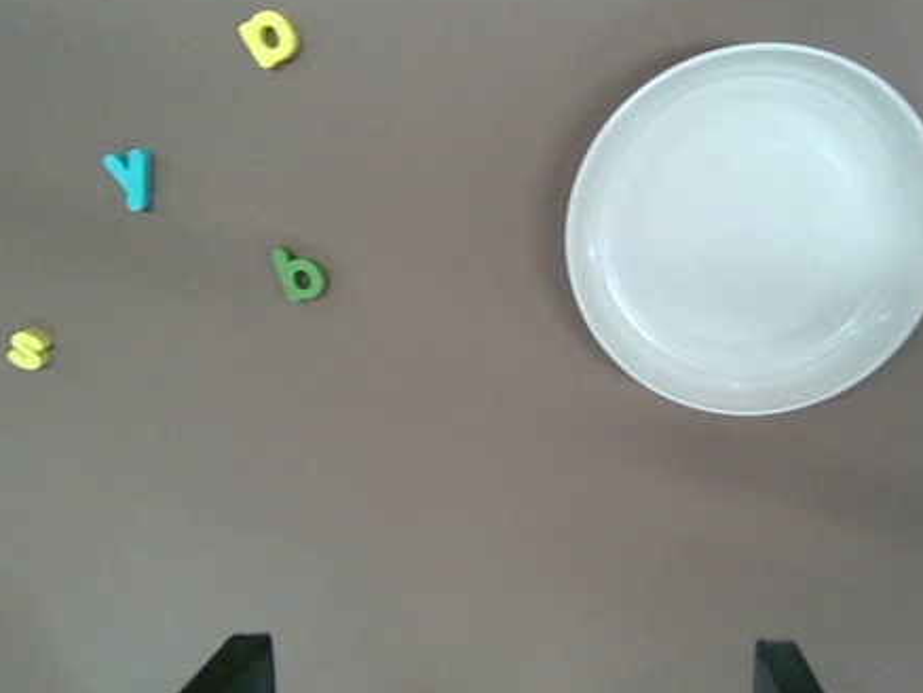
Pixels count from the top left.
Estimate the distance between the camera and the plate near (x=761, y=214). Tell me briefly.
Estimated at 444 mm.
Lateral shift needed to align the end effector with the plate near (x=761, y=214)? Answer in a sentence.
It's 114 mm right.
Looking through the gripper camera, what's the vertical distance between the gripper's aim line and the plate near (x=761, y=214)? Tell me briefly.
Should be 106 mm up.
